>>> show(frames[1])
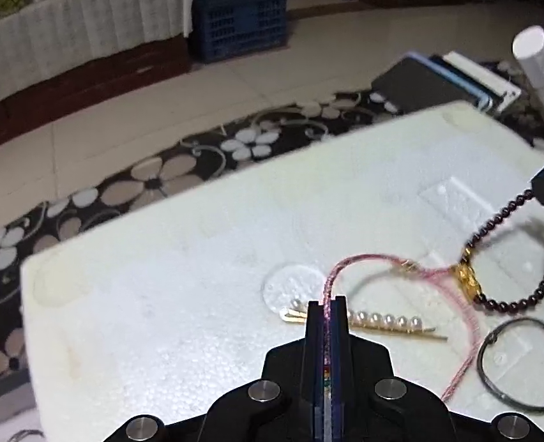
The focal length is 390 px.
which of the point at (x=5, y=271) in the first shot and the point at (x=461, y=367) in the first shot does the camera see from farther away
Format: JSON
{"value": "point at (x=5, y=271) in the first shot"}
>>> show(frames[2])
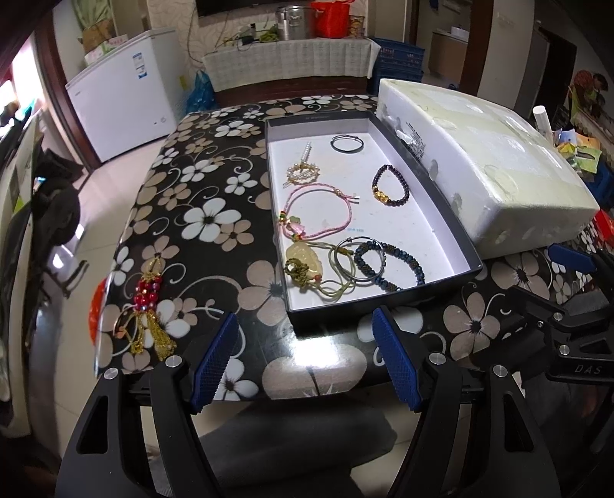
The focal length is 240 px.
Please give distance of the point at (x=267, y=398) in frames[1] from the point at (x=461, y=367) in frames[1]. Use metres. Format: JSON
{"value_m": 0.10}
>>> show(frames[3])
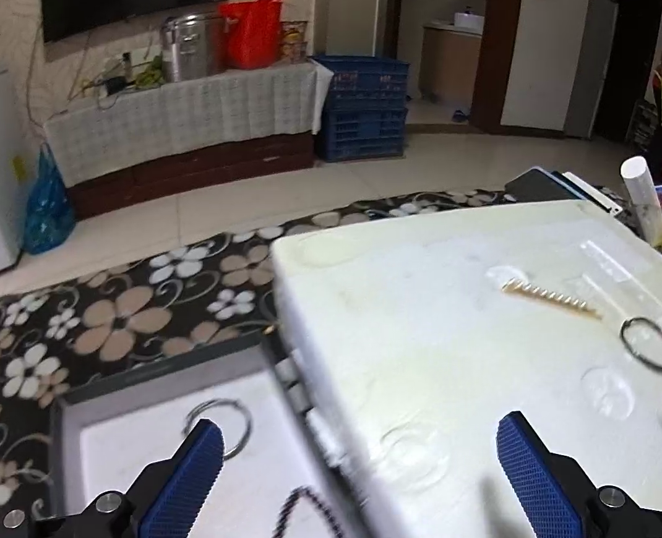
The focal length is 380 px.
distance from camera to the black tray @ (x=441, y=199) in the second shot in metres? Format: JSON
{"value_m": 0.21}
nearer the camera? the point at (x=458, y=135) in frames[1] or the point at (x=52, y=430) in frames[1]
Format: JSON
{"value": "point at (x=52, y=430) in frames[1]"}
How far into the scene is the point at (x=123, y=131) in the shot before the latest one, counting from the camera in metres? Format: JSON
{"value_m": 1.16}
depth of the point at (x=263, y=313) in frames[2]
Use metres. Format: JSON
{"value_m": 0.20}
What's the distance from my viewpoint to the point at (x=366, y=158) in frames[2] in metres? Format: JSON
{"value_m": 0.30}
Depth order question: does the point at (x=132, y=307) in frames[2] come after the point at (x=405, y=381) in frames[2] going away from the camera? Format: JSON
{"value": true}
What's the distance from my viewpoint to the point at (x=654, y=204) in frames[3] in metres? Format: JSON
{"value_m": 0.40}
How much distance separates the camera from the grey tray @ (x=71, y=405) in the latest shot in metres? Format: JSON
{"value_m": 0.22}
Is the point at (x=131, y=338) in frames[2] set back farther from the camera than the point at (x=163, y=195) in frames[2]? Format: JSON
{"value": false}
